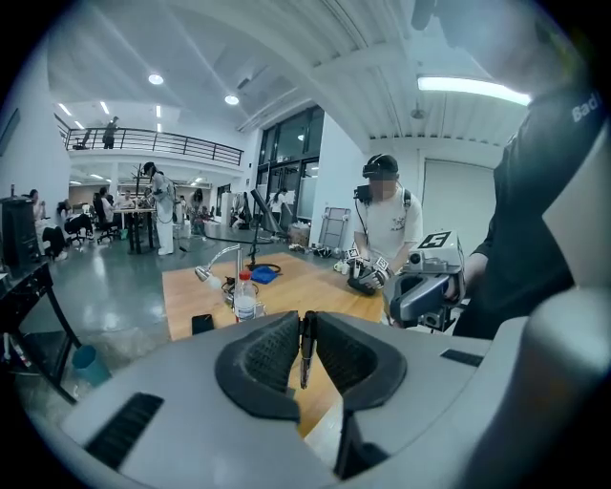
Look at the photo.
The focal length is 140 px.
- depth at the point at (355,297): 74.1 cm
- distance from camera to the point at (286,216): 469.4 cm
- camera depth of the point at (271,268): 98.8 cm
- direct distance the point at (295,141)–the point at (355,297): 513.3 cm
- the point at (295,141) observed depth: 425.3 cm
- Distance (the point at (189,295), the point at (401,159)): 357.0 cm
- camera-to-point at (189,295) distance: 52.8 cm
